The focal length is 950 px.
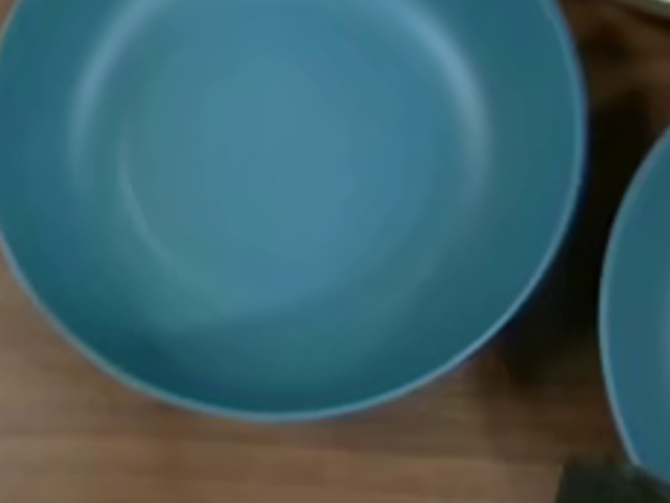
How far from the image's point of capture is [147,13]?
365mm

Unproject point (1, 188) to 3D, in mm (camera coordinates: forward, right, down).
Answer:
(313, -114, -21)

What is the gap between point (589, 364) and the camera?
355 millimetres

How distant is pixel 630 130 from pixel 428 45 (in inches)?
2.99

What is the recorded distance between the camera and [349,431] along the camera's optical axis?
35.0 centimetres

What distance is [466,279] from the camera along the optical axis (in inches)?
13.51

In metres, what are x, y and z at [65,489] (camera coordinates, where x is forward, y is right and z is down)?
(0.346, -0.098, 0.088)

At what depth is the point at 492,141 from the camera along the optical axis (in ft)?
1.17

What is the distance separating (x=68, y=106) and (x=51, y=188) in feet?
0.11

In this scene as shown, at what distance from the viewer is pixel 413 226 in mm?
359

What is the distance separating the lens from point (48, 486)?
346 millimetres

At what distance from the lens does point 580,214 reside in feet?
1.19

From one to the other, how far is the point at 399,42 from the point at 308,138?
5.0 cm

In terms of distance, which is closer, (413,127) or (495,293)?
(495,293)

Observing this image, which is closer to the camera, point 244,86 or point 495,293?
point 495,293

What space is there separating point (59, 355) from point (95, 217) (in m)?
0.05

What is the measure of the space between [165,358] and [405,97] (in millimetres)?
131

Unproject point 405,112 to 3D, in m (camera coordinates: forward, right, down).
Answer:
(0.364, 0.025, -0.052)

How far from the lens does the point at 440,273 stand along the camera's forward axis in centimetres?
35.4

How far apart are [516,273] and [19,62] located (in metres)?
0.18
